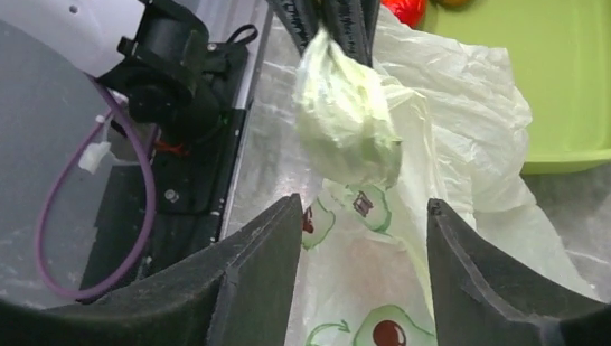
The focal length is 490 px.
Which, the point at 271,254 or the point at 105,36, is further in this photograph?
the point at 105,36

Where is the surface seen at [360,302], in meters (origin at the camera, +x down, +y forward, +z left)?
(0.078, 0.295, -0.034)

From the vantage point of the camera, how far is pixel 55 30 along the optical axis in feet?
1.193

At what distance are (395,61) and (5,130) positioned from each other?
51.9 centimetres

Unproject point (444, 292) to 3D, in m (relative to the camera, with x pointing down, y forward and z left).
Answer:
(0.027, 0.107, -0.032)

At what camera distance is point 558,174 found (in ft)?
1.350

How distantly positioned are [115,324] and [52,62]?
25.53 inches

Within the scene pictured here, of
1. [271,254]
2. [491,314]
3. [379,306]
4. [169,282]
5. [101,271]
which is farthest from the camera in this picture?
[101,271]

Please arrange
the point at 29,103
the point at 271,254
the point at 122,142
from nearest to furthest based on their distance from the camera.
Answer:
the point at 271,254, the point at 122,142, the point at 29,103

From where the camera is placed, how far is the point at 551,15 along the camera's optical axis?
476 millimetres

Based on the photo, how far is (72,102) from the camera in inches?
22.90

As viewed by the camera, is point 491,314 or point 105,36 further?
point 105,36

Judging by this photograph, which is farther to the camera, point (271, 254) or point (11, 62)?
point (11, 62)

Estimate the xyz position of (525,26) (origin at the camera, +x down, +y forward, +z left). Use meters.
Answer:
(-0.155, 0.479, -0.233)

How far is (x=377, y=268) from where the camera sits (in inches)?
11.74

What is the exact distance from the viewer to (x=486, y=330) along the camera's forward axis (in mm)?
66

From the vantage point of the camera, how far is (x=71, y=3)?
0.356 meters

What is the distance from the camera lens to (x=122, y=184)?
517mm

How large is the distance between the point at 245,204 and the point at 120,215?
0.405ft

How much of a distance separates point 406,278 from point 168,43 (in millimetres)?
259

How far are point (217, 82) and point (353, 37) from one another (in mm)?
415

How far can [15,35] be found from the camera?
0.655m

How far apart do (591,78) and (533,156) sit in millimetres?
166
